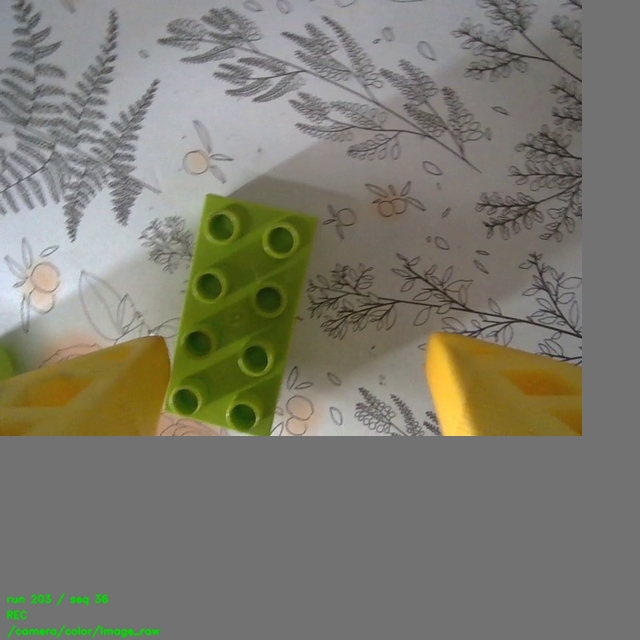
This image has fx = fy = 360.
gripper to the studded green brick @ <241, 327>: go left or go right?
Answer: left
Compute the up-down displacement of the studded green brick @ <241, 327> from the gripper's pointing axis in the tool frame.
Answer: 0.004 metres up
